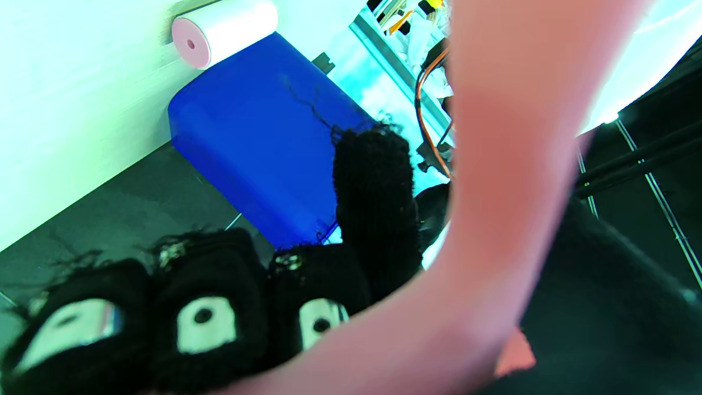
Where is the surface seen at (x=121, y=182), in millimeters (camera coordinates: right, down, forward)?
(-344, -22, 470)

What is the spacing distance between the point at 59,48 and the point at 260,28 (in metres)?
0.171

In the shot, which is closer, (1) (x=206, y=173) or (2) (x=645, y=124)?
(1) (x=206, y=173)

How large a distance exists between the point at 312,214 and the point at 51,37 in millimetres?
278

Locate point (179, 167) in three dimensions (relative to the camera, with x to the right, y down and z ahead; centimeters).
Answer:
(-28.7, -4.9, 52.8)

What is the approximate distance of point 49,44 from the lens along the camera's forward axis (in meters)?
0.186

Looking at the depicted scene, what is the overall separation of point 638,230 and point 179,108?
3.107m

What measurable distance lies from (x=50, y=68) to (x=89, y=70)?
0.032 metres

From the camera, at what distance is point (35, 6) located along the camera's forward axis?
0.532 ft

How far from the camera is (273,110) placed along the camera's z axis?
0.413m

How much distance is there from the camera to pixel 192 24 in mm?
262

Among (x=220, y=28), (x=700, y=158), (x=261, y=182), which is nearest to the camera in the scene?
(x=220, y=28)

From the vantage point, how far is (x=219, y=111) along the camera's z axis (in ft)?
1.267

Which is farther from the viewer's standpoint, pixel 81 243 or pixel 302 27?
pixel 302 27

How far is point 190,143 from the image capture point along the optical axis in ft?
1.366

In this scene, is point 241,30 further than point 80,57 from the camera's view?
Yes

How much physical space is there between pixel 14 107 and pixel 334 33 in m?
0.764

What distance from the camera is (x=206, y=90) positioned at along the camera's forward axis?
0.384 meters

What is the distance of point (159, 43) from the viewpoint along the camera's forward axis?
0.903ft

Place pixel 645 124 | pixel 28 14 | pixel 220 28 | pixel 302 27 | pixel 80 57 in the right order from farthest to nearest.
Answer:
pixel 645 124 > pixel 302 27 > pixel 220 28 > pixel 80 57 > pixel 28 14

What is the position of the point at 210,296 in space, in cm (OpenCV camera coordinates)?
(-2.8, 2.0, 6.2)

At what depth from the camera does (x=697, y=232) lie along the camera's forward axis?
2211 millimetres

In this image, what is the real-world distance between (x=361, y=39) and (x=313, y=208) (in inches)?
31.85
